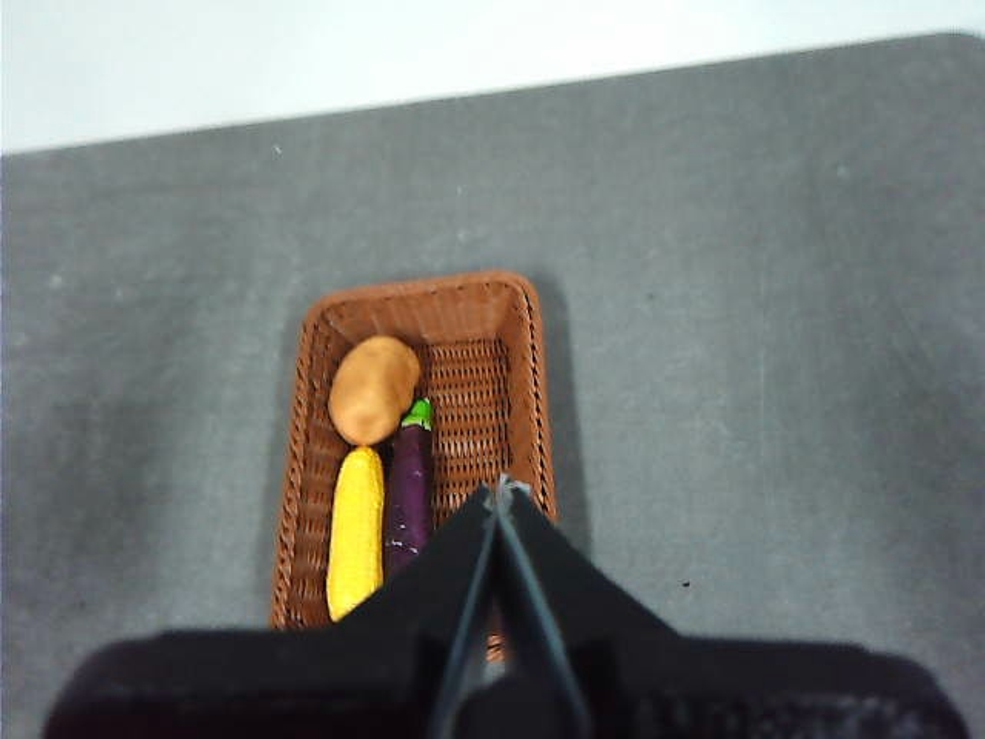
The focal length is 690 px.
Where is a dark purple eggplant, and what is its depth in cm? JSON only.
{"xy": [408, 490], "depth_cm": 50.4}
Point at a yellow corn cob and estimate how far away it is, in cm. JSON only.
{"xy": [356, 533], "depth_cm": 49.1}
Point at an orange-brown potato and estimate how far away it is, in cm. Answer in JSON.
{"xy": [374, 388], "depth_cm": 52.4}
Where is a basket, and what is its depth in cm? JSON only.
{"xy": [468, 408], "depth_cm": 57.2}
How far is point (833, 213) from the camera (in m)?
0.626
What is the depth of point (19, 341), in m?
0.684
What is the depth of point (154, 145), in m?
0.788
